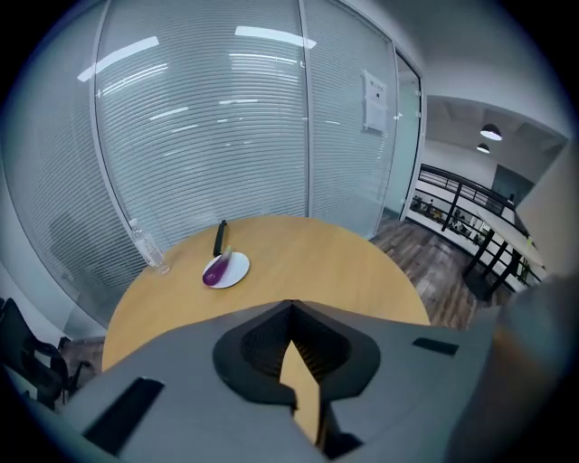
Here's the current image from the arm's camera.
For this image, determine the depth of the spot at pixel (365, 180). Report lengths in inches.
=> 42.5 inches
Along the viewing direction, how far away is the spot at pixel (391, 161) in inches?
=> 44.5 inches
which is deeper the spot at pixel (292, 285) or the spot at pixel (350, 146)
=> the spot at pixel (350, 146)
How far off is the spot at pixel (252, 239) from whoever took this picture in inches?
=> 22.1 inches
